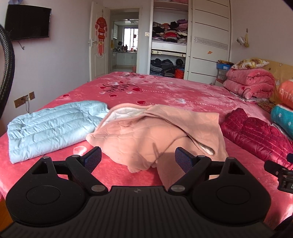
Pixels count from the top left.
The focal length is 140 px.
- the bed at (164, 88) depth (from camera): 84.0 centimeters
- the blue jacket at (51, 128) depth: 29.5 centimeters
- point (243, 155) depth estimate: 28.6 centimeters
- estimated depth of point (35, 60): 114.2 centimeters
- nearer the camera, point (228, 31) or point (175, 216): point (175, 216)
